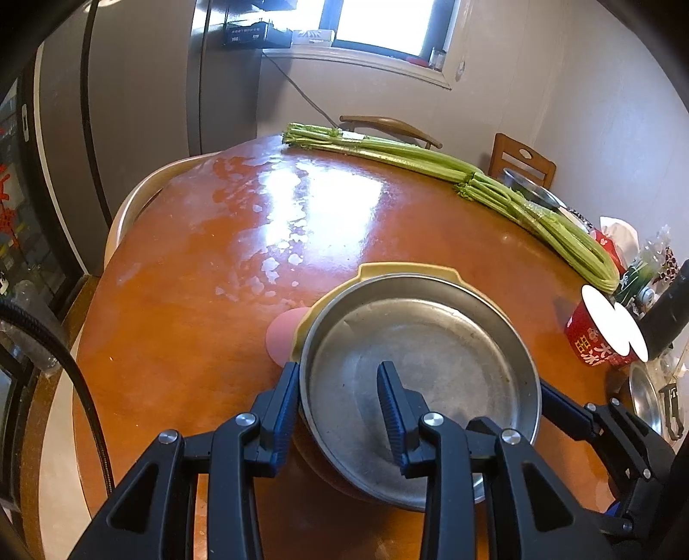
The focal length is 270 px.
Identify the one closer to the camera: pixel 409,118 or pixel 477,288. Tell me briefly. Pixel 477,288 is the nearer one.
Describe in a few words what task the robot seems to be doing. Handling a round metal pan
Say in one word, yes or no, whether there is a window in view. Yes
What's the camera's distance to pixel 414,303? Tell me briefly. Approximately 6.6 inches.
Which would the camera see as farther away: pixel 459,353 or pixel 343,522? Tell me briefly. Pixel 459,353, by depth.
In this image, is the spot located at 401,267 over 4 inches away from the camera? Yes
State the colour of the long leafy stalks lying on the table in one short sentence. The stalks are green.
